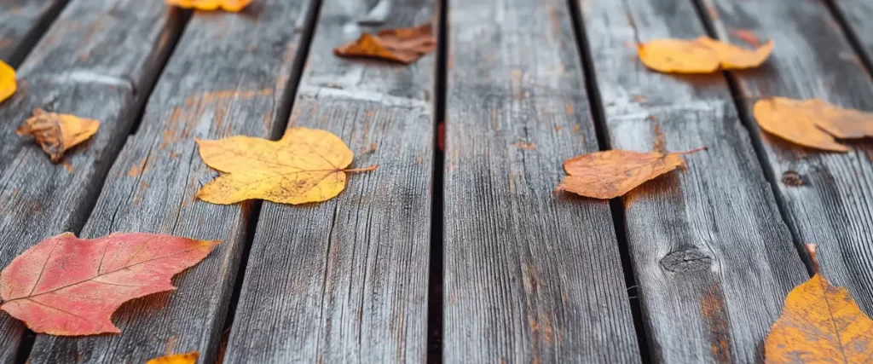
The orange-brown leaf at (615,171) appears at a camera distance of 506 mm.
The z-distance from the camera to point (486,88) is 578 mm.
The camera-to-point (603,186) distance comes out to 497 mm.
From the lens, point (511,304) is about 442 mm away.
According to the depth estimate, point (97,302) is 429 mm from the camera.
